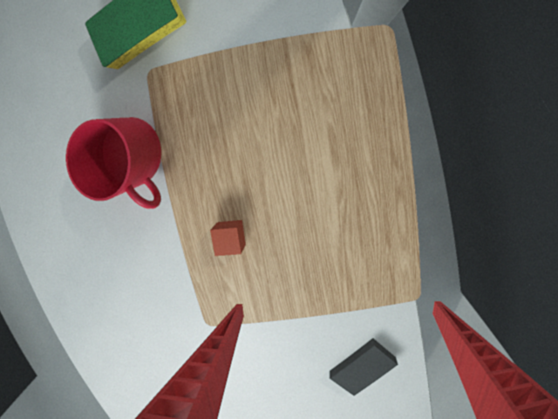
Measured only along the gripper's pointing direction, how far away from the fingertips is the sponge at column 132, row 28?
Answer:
26.3cm
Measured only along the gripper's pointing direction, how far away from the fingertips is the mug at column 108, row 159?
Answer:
29.1cm
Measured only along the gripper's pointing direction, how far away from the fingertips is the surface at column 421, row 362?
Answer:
29.1cm
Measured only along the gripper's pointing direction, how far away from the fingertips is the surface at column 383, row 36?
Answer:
29.8cm
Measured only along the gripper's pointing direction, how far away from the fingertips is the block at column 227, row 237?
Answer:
26.1cm
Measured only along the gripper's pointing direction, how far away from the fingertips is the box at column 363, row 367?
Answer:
27.1cm
